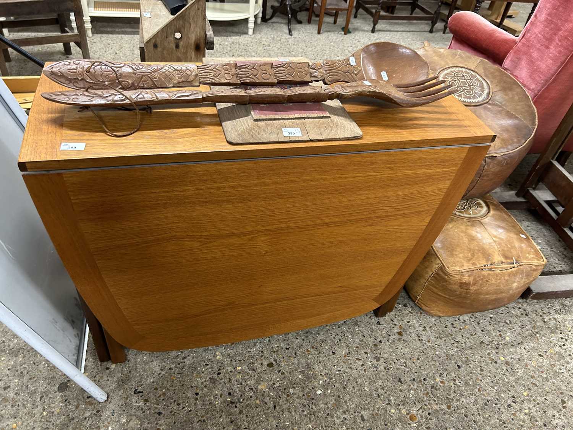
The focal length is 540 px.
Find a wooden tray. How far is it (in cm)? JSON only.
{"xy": [274, 127], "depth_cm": 101.0}
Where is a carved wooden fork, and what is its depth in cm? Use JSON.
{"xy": [259, 93], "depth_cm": 102.5}
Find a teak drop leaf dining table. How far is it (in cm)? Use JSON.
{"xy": [242, 216], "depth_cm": 107.8}
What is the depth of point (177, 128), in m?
0.998
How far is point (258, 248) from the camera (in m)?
1.160
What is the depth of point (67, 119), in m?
0.974
